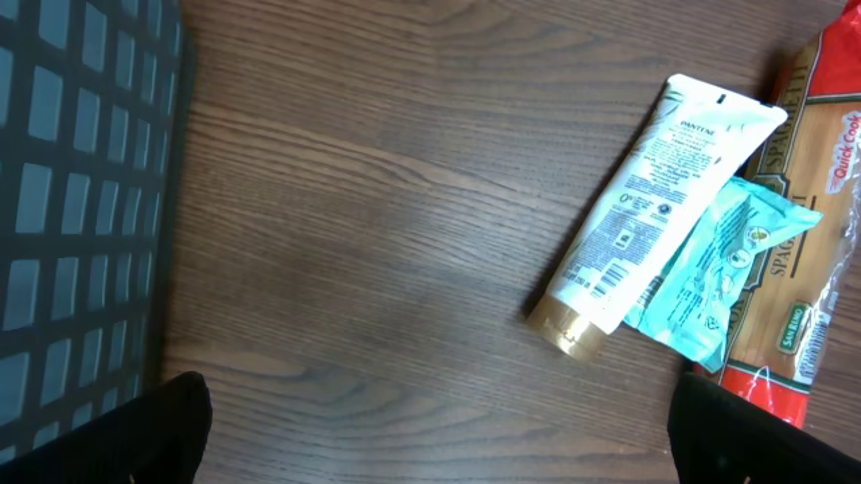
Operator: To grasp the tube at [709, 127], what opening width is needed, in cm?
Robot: 6.1 cm
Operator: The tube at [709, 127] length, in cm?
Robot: 20.8 cm
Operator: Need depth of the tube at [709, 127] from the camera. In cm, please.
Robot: 28.7 cm
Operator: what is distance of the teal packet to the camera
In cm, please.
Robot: 27.8 cm
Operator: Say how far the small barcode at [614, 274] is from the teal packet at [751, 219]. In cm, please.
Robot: 9.8 cm
